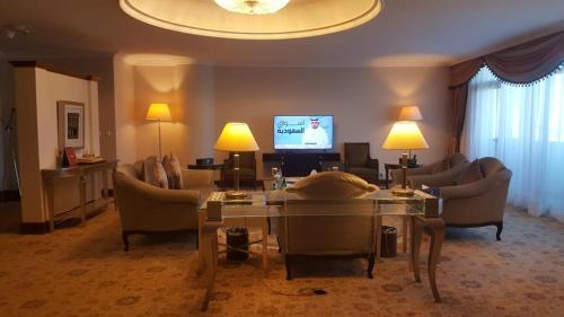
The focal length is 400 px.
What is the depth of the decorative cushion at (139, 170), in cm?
474.6
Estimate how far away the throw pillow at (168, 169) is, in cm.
496.5
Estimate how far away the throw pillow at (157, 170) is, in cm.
457.0
